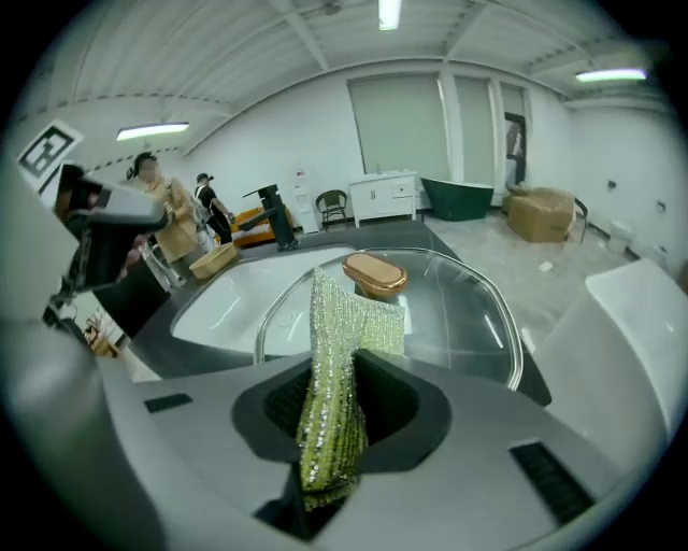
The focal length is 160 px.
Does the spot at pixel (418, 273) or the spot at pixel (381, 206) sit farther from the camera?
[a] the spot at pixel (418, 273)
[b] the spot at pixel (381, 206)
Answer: b
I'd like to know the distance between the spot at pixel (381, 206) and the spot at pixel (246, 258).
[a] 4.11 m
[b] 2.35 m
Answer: b
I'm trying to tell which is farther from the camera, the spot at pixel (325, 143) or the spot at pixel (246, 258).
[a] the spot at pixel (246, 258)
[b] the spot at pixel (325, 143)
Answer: b
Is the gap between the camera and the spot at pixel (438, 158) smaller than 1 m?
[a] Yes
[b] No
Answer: b
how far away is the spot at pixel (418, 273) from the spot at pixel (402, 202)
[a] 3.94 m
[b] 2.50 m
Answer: b
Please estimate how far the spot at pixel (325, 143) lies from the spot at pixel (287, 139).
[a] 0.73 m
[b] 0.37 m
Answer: a
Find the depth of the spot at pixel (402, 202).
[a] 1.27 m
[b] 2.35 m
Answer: b
